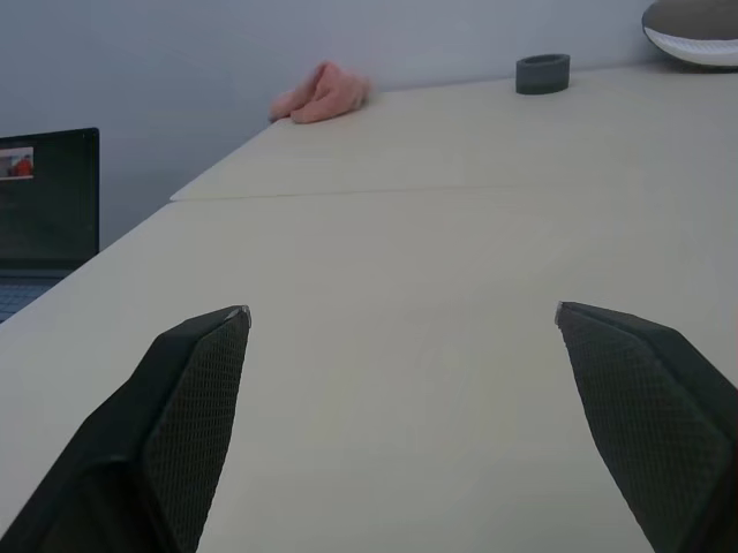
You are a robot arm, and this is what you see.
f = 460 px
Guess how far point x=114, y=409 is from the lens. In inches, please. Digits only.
2.4
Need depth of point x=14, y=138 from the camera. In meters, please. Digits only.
0.747
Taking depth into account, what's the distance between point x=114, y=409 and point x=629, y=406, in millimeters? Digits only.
80
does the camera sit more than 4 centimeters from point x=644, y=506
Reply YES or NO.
YES
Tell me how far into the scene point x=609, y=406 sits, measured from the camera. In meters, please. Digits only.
0.083
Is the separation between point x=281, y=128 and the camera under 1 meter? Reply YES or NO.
YES
